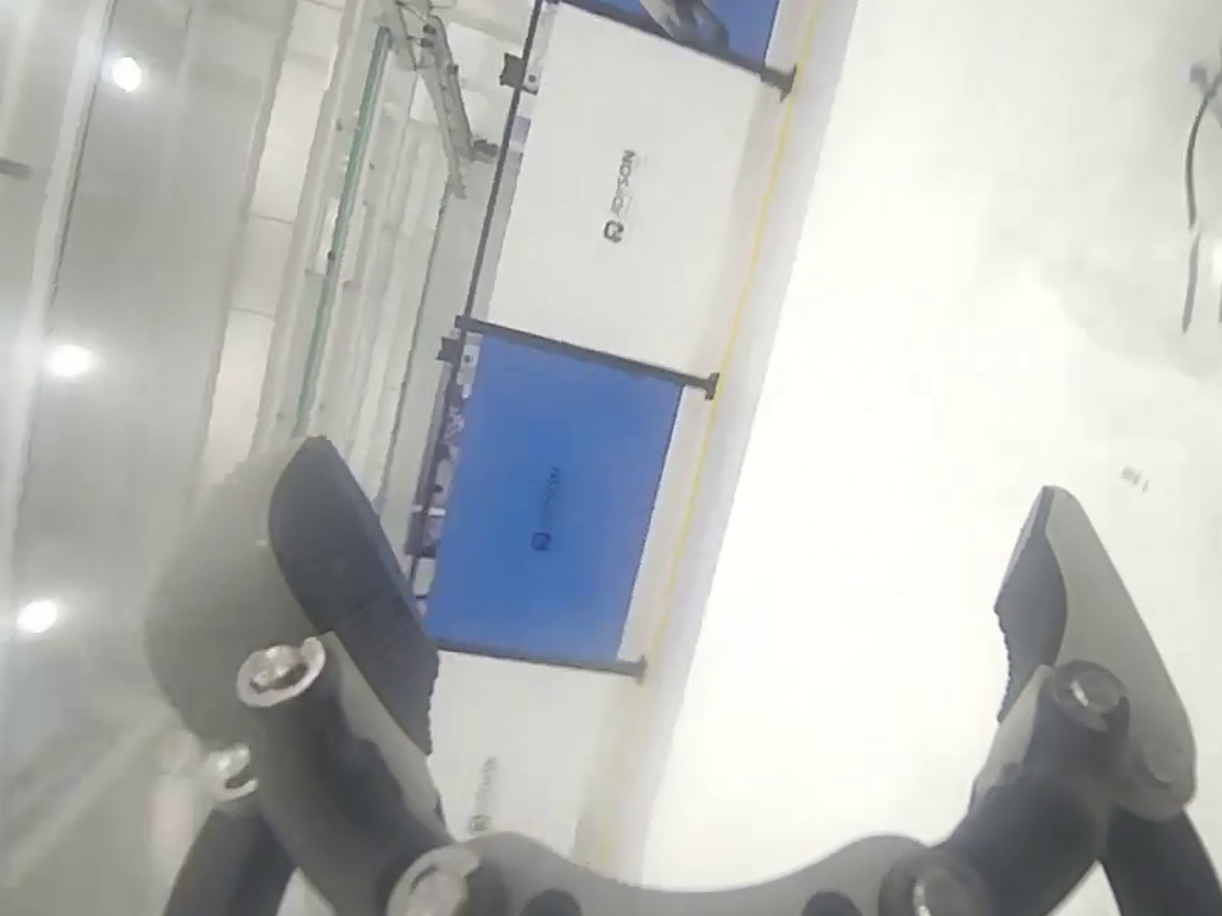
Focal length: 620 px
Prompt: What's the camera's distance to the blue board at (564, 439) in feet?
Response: 9.0 feet from the camera.

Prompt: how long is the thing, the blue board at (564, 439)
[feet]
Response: Maybe 4.6 feet.

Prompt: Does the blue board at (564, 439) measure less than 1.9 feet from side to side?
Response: no

